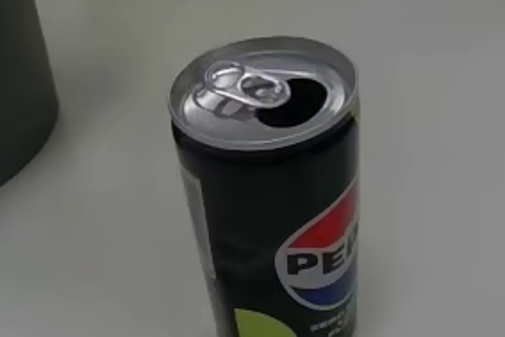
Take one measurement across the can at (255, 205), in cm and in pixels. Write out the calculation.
True span ≈ 4.9 cm
Edge pixels: (190, 205), (357, 205)
Span in pixels = 357 − 190 = 167 px
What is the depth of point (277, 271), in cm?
21.0
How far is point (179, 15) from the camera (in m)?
0.443
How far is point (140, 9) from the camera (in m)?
0.457
